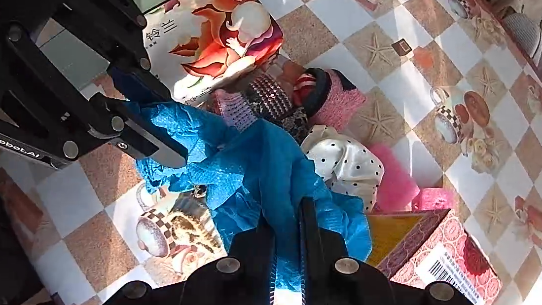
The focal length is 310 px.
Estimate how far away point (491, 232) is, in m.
0.311
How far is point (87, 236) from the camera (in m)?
0.246
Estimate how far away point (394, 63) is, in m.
0.349
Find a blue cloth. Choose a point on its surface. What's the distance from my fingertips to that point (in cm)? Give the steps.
Where the fingertips would meet: at (290, 211), depth: about 12.9 cm
Blue cloth: at (256, 170), depth: about 12.3 cm
Forward = object depth - fingertip depth = 12.3 - 12.9 = -0.6 cm
Right of the fingertips: about -1.4 cm
Down from the fingertips: about -1.9 cm
Distance = sqrt(forward^2 + right^2 + down^2) = sqrt((-0.6)^2 + (-1.4)^2 + (-1.9)^2) = 2.4 cm
